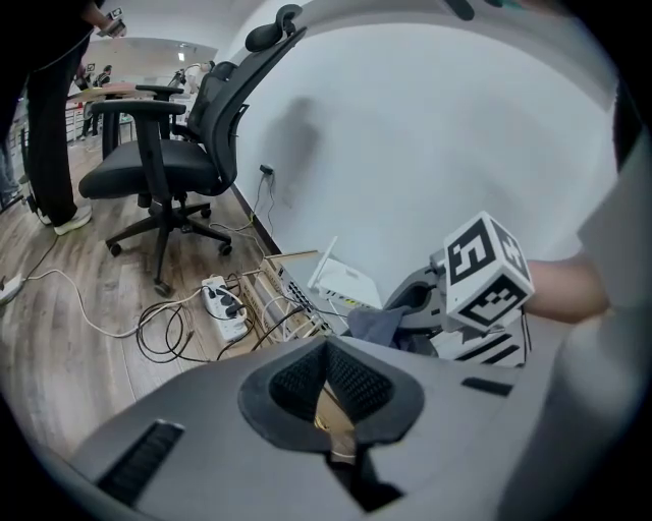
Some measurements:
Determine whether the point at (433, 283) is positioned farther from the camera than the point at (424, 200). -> no
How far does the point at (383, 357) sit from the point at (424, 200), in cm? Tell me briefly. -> roughly 44 cm
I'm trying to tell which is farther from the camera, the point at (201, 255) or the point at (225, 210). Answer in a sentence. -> The point at (225, 210) is farther.
